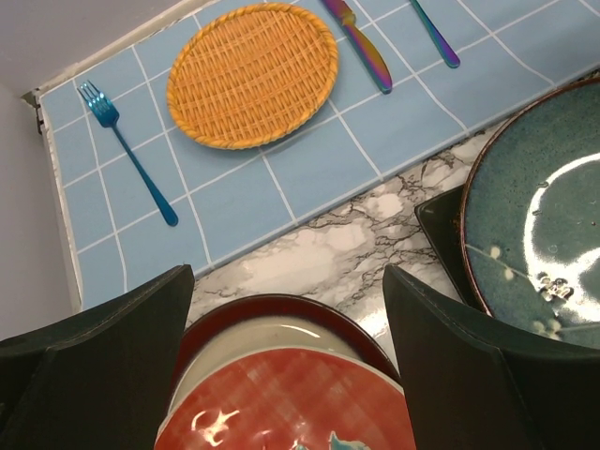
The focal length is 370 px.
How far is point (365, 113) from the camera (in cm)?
34.3
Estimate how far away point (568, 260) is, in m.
0.248
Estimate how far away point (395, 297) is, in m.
0.134
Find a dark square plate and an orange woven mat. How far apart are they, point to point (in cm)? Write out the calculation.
Dark square plate: at (441, 216), depth ≈ 27.7 cm
Orange woven mat: at (254, 70), depth ≈ 38.0 cm
Offset in the image plane ≈ 21.9 cm
Depth offset = 38.0 − 27.7 = 10.3 cm
Distance = √(offset in the image plane² + depth offset²) = √(21.9² + 10.3²) = 24.2 cm
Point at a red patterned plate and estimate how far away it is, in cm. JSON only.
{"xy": [282, 395], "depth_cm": 25.0}
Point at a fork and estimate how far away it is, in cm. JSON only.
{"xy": [127, 151], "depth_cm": 38.4}
